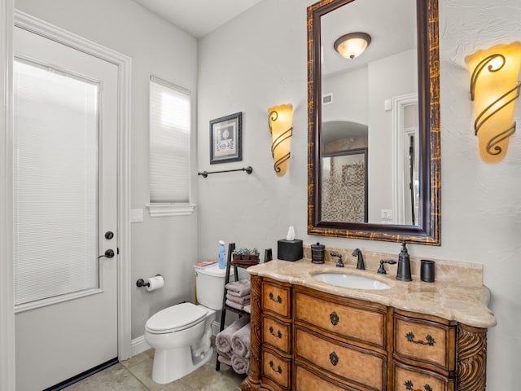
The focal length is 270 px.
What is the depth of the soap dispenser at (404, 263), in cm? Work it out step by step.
Endpoints: (404, 241), (404, 281)
Physical span ≈ 21.1 cm
Apparent span = 281 - 241 = 40 px
Depth = focal length * physical span / apparent span = 270 * 21.1 / 40 = 142.4 cm
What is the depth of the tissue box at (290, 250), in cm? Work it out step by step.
Endpoints: (277, 250), (303, 250)
Physical span ≈ 17.9 cm
Apparent span = 303 - 277 = 26 px
Depth = focal length * physical span / apparent span = 270 * 17.9 / 26 = 185.9 cm
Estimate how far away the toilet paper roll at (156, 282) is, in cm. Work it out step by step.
Endpoints: (145, 287), (164, 282)
Physical span ≈ 16.7 cm
Apparent span = sqrt((164 - 145)^2 + (287 - 282)^2) = 20 px
Depth = focal length * physical span / apparent span = 270 * 16.7 / 20 = 225.4 cm
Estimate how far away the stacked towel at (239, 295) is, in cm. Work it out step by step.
Endpoints: (245, 279), (245, 311)
Physical span ≈ 23.7 cm
Apparent span = 311 - 279 = 32 px
Depth = focal length * physical span / apparent span = 270 * 23.7 / 32 = 200.0 cm
